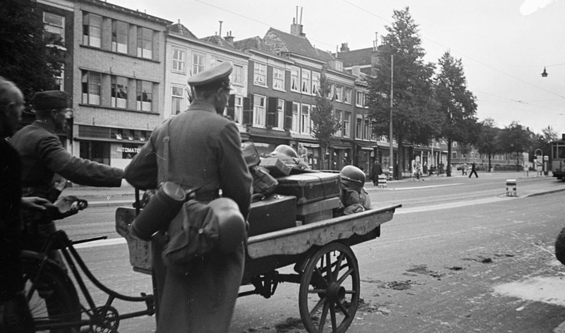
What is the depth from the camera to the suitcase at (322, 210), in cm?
438.3
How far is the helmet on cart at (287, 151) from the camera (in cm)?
503.9
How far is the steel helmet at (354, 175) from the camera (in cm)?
509.4
